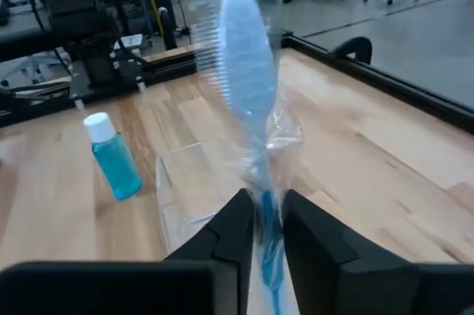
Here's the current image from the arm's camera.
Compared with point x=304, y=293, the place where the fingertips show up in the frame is higher.
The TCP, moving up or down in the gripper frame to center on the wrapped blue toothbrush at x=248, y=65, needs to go 47 mm up.
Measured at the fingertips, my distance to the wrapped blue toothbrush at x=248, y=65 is 48 mm.
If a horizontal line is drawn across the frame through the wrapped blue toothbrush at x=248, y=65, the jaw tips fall below it.
